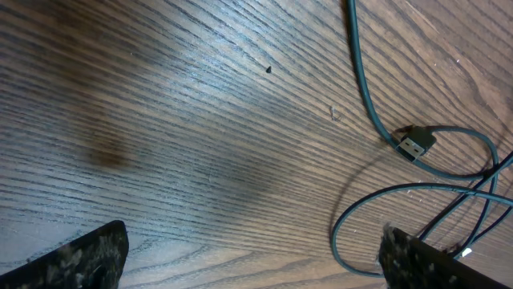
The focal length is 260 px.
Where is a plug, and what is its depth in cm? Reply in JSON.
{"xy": [419, 140], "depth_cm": 15.9}
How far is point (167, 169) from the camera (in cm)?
12.2
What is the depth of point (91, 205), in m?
0.116
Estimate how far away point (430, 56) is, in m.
0.153
